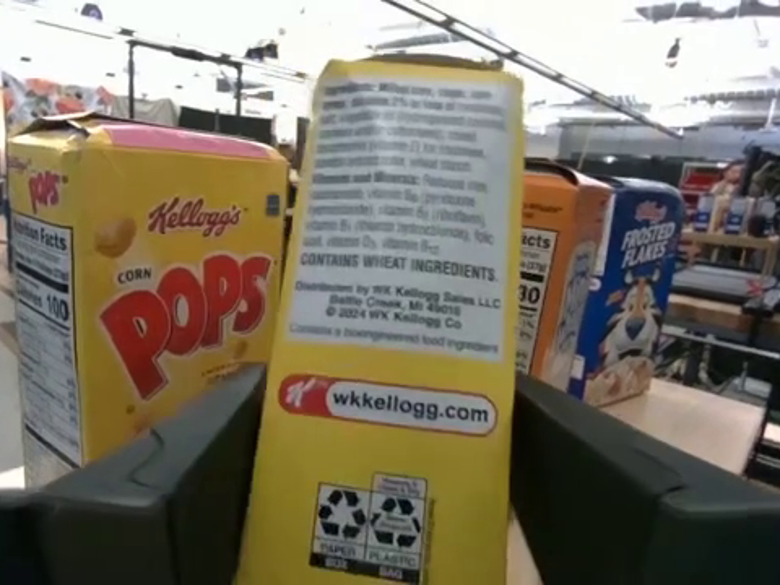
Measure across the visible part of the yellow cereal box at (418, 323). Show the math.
Physical size ≈ 3.9 cm
Opposite edges: (278, 318), (513, 328)
Size in pixels = √((513 - 278)² + (328 - 318)²) = 235 px
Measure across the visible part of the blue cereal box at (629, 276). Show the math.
Physical size ≈ 12.2 cm
Opposite edges: (611, 402), (644, 180)
Size in pixels = √((644 - 611)² + (402 - 180)²) = 224 px
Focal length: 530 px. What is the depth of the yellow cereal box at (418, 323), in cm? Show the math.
Depth = focal length × physical size / size in pixels = 530 × 3.9 / 235 = 8.8 cm
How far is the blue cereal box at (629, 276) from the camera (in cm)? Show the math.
Depth = focal length × physical size / size in pixels = 530 × 12.2 / 224 = 28.9 cm
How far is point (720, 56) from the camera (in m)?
4.439
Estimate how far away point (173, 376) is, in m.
0.155
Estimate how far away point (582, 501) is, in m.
0.071
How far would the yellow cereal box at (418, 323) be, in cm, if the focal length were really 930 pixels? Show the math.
Depth = focal length × physical size / size in pixels = 930 × 3.9 / 235 = 15.4 cm
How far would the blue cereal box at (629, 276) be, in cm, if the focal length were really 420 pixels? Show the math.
Depth = focal length × physical size / size in pixels = 420 × 12.2 / 224 = 22.9 cm
